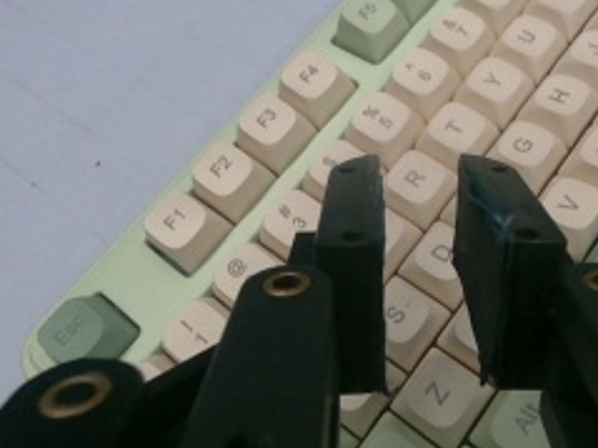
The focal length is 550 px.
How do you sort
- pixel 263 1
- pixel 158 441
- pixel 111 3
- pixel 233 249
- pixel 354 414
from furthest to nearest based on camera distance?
pixel 111 3 → pixel 263 1 → pixel 233 249 → pixel 354 414 → pixel 158 441

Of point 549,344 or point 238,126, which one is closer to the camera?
point 549,344

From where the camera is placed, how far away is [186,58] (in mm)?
246

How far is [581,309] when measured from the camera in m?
0.067

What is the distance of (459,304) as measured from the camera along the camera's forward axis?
128mm

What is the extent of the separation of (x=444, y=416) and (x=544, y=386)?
3.6 cm

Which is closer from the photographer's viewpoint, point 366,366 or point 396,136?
point 366,366

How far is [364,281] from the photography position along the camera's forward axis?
0.081 meters

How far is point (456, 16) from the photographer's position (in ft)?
0.524

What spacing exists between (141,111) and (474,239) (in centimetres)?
18.1

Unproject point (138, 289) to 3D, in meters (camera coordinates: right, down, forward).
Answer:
(-0.043, 0.018, 0.159)

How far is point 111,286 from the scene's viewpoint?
0.161 metres

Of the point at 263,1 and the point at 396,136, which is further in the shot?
the point at 263,1

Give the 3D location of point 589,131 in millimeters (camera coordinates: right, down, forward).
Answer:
(78, -25, 136)

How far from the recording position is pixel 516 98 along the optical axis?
0.146m

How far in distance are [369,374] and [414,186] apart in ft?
0.225

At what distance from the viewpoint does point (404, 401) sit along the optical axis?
0.392 ft

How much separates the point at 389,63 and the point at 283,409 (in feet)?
0.437

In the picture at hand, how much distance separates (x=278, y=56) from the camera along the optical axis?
22.8 cm

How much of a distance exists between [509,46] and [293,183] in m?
0.074

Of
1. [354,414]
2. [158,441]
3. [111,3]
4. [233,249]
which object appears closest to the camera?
[158,441]

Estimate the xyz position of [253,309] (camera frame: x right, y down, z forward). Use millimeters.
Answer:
(-6, 11, 75)

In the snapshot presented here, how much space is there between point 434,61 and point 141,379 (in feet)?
0.408
